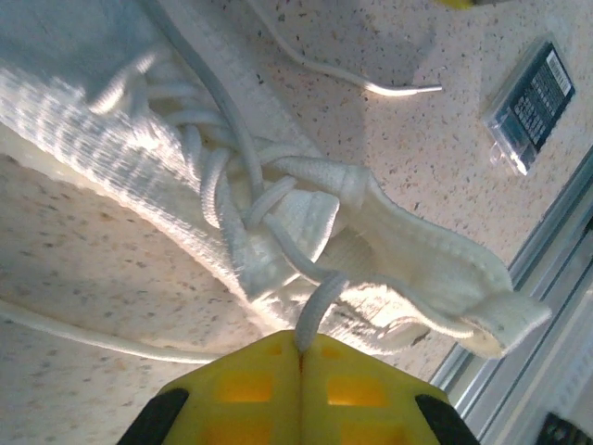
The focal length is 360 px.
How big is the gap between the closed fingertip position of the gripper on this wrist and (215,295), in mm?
89

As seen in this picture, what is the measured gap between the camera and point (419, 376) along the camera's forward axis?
0.779ft

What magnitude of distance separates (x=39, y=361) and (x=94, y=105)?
0.107 meters

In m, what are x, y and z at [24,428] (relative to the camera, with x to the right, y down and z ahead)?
(-0.108, 0.082, 0.143)

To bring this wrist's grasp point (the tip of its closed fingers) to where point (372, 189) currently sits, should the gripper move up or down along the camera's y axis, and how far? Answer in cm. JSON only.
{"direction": "up", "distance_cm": 4.4}

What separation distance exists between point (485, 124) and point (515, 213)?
7.4cm

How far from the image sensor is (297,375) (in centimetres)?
6.9

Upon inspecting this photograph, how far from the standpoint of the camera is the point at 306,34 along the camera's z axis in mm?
182

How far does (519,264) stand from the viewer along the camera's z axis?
0.277 m

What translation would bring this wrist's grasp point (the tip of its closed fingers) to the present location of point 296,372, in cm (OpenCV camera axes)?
(-0.1, -0.5, -2.3)

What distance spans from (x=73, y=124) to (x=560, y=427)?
15.95 inches

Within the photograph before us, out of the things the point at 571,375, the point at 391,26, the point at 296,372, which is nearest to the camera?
the point at 296,372

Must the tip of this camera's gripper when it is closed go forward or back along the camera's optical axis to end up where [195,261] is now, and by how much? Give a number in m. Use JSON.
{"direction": "forward", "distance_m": 0.074}

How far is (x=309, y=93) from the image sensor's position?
18.5cm

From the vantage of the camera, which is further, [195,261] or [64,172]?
[195,261]

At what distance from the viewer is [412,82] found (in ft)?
0.704

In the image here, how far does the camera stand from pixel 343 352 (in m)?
0.078

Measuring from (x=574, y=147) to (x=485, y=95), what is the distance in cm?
11.6

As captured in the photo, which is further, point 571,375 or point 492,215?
point 571,375

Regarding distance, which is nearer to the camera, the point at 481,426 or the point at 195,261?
the point at 195,261

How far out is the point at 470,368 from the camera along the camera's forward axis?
26.0 centimetres

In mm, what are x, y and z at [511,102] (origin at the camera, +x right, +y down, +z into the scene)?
(145, -80, 241)

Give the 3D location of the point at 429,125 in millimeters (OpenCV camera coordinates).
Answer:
(82, -60, 223)

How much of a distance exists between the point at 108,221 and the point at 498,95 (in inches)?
9.82

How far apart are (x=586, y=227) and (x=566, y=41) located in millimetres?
157

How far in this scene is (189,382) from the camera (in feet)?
0.218

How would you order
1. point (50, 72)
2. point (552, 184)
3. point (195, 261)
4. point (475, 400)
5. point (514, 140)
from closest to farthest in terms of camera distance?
point (50, 72) → point (195, 261) → point (514, 140) → point (475, 400) → point (552, 184)
